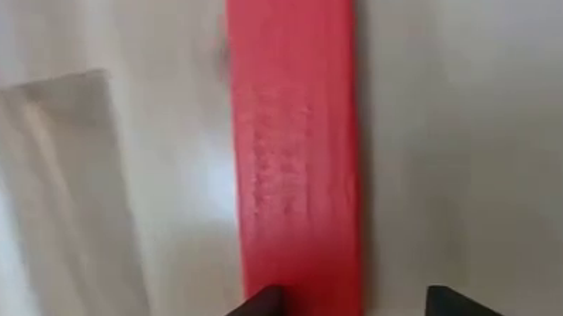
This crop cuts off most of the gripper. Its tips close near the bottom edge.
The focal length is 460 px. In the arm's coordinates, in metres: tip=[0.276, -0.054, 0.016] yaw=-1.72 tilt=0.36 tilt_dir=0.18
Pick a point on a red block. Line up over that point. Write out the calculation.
Red block: at (289, 3)
Where the gripper would land: (359, 308)
Offset right in the image ≈ -0.014 m
Offset up in the image ≈ 0.068 m
Image right, in the arm's axes = (cos(yaw), sin(yaw)) = (cos(-1.72), sin(-1.72)) = (-0.149, -0.989)
Image up, in the arm's axes = (-sin(yaw), cos(yaw)) = (0.989, -0.149)
Move = offset right × image right + offset up × image up = -0.014 × (-0.149, -0.989) + 0.068 × (0.989, -0.149) = (0.069, 0.004) m
Goal = tip + move = (0.276, -0.054) + (0.069, 0.004) = (0.345, -0.050) m
Length of the move = √(0.069² + 0.004²) = 0.069 m
Lined up before the move (within 0.02 m)? 0.069 ≥ 0.02, so no
